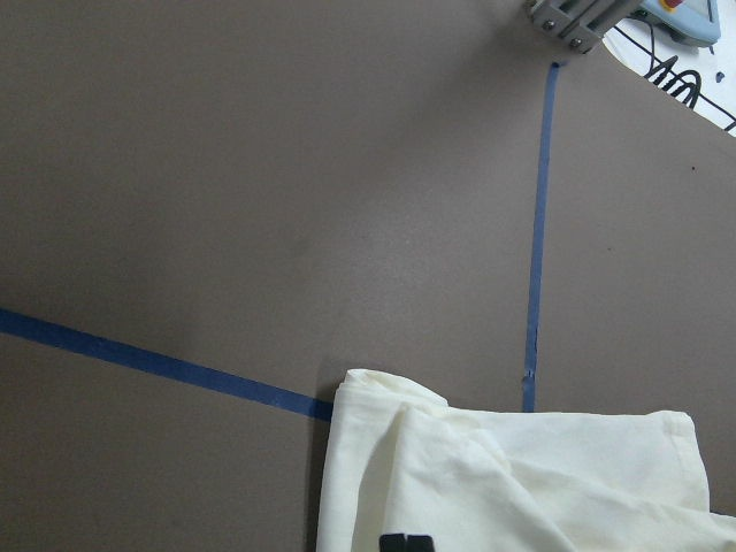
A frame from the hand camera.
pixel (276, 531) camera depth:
26.3 cm
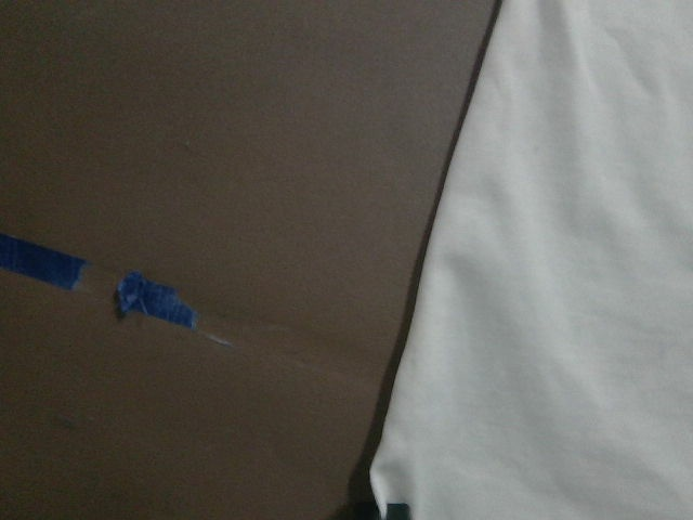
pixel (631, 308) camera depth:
16.0 cm
